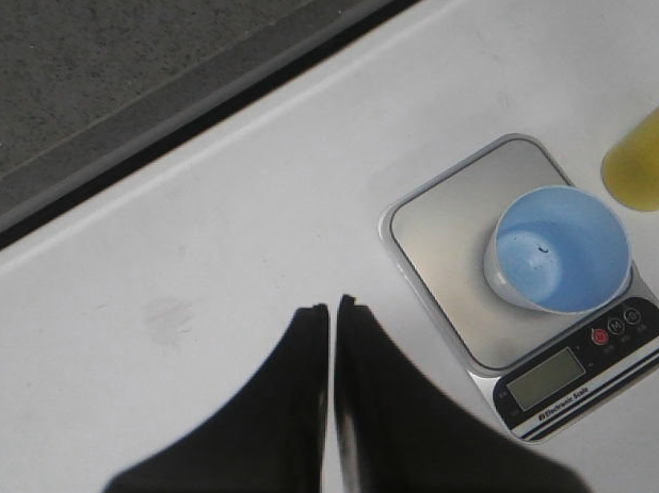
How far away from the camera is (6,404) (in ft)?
1.425

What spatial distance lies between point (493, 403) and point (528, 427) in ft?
0.093

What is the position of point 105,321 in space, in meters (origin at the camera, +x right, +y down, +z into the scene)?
(-0.187, 0.062, 0.441)

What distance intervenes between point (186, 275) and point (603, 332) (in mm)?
327

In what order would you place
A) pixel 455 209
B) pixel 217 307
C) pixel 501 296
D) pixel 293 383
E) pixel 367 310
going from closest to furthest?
pixel 293 383
pixel 367 310
pixel 501 296
pixel 455 209
pixel 217 307

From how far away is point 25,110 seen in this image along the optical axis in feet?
1.236

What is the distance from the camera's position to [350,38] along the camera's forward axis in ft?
1.577

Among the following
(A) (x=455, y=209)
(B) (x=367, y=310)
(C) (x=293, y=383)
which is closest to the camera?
(C) (x=293, y=383)

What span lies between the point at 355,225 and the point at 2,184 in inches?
10.41

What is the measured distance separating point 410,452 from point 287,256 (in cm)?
37.9

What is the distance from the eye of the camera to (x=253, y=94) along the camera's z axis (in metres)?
0.472

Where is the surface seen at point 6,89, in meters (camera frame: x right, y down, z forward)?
(-0.236, -0.115, 0.381)

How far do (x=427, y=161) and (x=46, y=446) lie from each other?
1.263 ft

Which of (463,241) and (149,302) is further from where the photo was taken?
(149,302)

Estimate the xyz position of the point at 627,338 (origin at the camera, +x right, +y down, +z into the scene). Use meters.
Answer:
(0.216, 0.066, 0.387)

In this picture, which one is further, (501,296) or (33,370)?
(33,370)

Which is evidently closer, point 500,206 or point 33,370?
point 500,206

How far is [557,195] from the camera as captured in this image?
1.030 ft

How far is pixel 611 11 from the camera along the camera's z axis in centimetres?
45.4

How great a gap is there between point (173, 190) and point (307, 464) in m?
0.413

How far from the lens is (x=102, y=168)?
44.7 cm

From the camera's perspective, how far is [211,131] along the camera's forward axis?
467 millimetres

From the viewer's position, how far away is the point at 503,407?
1.266 ft
